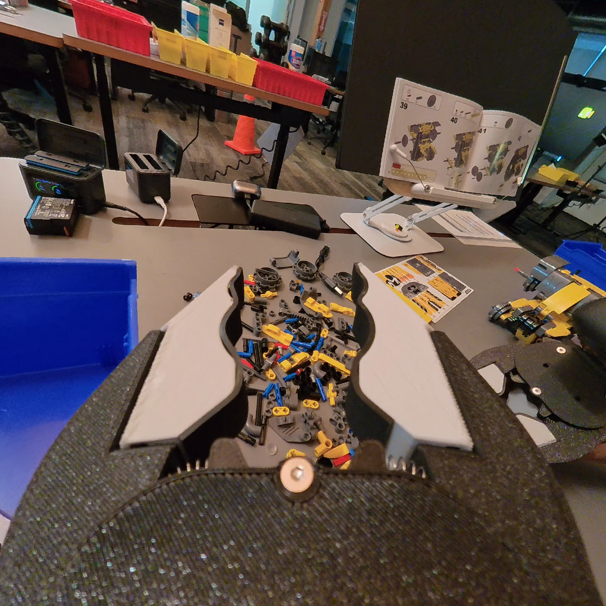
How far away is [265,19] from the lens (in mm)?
1551

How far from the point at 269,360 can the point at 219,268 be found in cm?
16.3

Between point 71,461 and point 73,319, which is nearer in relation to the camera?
point 71,461

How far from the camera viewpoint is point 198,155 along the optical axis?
2.57 m

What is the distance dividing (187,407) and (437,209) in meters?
0.68

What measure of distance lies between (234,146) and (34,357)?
3.25 m

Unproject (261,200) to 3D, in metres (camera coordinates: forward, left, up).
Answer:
(0.519, 0.077, 0.192)

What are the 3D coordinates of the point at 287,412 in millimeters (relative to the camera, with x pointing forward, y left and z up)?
(255, 14, -99)

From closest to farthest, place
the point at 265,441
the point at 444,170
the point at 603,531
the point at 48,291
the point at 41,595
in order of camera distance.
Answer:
the point at 41,595 < the point at 48,291 < the point at 265,441 < the point at 603,531 < the point at 444,170

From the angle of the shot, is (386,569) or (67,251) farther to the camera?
(67,251)

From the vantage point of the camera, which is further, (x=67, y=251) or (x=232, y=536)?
(x=67, y=251)

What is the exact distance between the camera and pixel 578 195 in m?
3.61

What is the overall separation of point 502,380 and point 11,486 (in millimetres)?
365

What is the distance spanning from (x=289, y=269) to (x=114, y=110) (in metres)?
3.56

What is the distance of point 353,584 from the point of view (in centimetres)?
4.1

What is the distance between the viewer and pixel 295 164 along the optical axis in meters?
3.21

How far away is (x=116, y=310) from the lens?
211 mm

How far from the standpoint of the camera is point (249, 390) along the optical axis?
259 millimetres

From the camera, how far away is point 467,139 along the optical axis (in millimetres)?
455

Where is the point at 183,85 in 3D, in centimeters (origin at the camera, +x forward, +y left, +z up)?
(134.8, 58.6, 107.0)

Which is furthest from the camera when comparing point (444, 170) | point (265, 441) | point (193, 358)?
point (444, 170)

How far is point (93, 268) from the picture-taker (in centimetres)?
18.6

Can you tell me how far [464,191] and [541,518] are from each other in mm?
571
